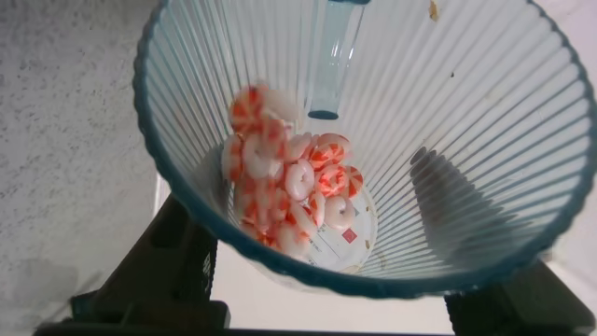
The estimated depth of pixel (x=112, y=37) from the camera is 0.223 m.
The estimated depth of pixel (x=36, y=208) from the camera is 0.261 m.
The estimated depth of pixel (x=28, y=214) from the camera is 0.256 m.
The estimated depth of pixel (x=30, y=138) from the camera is 0.212 m.
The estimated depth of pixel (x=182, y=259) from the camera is 0.075 m.
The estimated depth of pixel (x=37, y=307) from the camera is 0.367 m.
